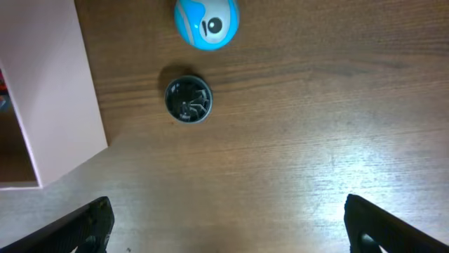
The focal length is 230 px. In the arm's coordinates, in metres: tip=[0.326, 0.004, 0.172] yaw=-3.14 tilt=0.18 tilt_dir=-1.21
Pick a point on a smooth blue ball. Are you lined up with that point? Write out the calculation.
Smooth blue ball: at (206, 17)
Going straight down, the gripper lands at: (233, 116)
Error right in the picture: about -0.022 m
Error up in the picture: about 0.096 m
Picture right, in the arm's axes = (cos(yaw), sin(yaw)) = (cos(-3.14), sin(-3.14)) = (-1.000, -0.002)
Picture up, in the arm's axes = (-sin(yaw), cos(yaw)) = (0.002, -1.000)
Move = error right * picture right + error up * picture up = -0.022 * (-1.000, -0.002) + 0.096 * (0.002, -1.000) = (0.022, -0.096) m
New position = tip + move = (0.326, 0.004) + (0.022, -0.096) = (0.348, -0.092) m
Length of the move = sqrt(0.022^2 + (-0.096)^2) = 0.098 m
Lined up (within 0.02 m)? 0.098 >= 0.02, so no
